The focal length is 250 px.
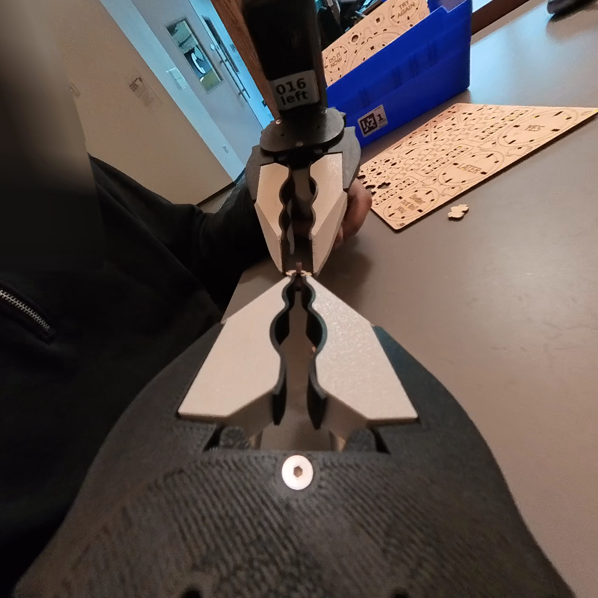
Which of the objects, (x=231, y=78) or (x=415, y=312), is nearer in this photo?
(x=415, y=312)

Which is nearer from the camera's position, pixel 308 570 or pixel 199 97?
pixel 308 570

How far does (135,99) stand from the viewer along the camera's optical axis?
3.350 m

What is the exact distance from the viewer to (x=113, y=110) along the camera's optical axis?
3.414m

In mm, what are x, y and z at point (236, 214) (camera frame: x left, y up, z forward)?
(84, 113, 338)

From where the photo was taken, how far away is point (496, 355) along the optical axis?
14.0 centimetres

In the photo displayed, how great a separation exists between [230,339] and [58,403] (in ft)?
0.744

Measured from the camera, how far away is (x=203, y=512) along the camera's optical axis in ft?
0.146

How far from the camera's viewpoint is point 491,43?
1.383 feet

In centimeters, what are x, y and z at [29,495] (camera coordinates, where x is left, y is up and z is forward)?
(19.0, -13.8, 17.6)

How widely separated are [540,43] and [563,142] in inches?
10.50

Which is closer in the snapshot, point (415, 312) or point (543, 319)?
point (543, 319)

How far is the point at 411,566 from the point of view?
39 millimetres

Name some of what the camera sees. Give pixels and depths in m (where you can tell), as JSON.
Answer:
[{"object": "ring", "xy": [306, 273]}, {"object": "laser-cut wooden sheet", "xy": [469, 155], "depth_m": 0.260}]

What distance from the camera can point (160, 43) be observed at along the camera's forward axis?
334.1cm

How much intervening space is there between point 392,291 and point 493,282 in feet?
0.214

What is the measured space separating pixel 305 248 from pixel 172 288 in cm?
18.7

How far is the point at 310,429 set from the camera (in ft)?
0.553
